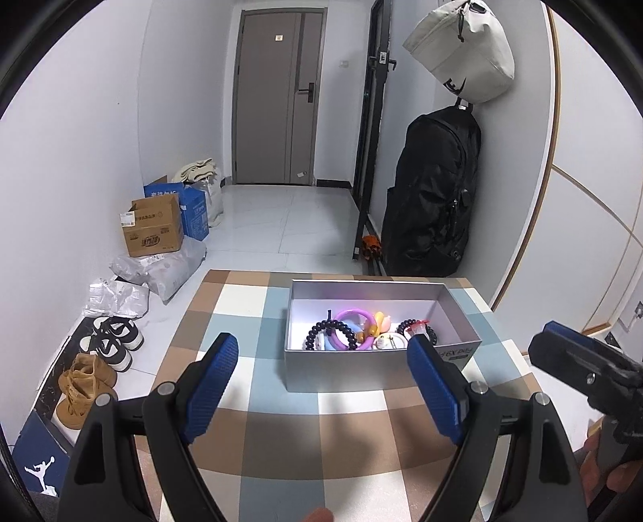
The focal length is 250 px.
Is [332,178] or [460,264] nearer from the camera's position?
[460,264]

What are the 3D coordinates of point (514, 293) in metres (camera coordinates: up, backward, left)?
(-0.046, -0.437, -0.441)

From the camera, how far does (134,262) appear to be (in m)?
0.852

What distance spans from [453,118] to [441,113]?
43 mm

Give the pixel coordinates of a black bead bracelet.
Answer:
[322, 333]

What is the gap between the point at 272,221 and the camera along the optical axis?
160.9cm

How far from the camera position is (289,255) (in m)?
1.266

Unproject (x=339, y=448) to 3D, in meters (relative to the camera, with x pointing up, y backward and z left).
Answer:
(-0.144, -0.167, -0.015)

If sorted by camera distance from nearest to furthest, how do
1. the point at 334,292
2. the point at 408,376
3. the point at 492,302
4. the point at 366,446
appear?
the point at 366,446, the point at 408,376, the point at 334,292, the point at 492,302

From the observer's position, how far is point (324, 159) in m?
2.311

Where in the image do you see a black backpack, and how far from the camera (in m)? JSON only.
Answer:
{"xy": [434, 193], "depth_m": 0.463}

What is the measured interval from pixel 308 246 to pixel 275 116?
1.588 m

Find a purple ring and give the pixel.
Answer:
(369, 343)

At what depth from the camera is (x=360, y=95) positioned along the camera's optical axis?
75.50 inches

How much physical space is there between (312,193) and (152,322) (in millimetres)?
1810

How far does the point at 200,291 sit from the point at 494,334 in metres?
0.421

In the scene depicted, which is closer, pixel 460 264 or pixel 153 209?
pixel 460 264

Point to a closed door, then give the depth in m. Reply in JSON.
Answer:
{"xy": [277, 100], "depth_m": 1.944}

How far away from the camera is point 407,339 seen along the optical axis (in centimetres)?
27.1

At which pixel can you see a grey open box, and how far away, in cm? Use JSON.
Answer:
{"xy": [346, 372], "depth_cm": 19.5}

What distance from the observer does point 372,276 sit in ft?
1.269

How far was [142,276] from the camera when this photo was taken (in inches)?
33.02

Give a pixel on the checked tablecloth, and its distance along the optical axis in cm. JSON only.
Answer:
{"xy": [281, 434], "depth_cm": 17.5}
